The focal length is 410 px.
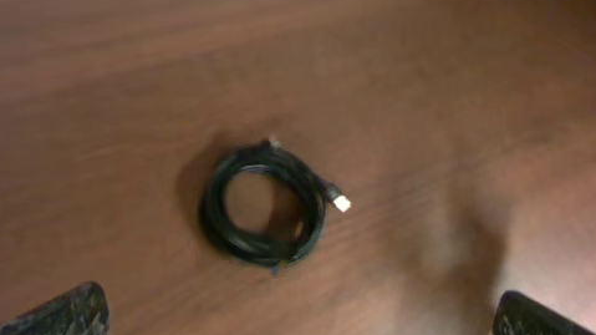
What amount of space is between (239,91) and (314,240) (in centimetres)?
19.9

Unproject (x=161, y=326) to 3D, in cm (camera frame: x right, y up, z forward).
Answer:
(-13.0, -15.1, 38.6)

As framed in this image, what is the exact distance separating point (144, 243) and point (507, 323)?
376 millimetres

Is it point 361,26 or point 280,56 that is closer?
point 280,56

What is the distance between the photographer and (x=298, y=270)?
1.426ft

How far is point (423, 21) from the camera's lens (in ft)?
1.964

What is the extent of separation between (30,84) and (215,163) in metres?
0.208

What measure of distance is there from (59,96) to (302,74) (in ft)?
0.905

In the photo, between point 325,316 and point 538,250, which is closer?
point 325,316

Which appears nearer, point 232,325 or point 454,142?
point 232,325

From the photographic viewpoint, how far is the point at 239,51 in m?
0.503

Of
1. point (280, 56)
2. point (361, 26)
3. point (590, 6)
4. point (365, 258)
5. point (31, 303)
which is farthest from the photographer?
point (590, 6)

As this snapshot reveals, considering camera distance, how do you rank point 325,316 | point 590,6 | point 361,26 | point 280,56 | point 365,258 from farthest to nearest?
point 590,6 → point 361,26 → point 280,56 → point 365,258 → point 325,316

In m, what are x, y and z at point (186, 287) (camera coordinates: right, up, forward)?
(-0.111, -0.118, 0.403)

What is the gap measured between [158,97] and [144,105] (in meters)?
0.017

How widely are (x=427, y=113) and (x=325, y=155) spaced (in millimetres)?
165

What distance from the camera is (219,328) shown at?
39.8 cm

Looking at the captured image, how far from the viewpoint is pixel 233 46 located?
50.4 cm

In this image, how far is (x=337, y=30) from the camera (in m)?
0.552

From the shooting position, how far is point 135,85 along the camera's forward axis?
45.6cm

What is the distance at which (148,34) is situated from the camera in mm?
480

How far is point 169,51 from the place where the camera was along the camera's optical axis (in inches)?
18.87

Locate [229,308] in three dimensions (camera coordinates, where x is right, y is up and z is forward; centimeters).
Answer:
(-6.8, -14.1, 40.6)
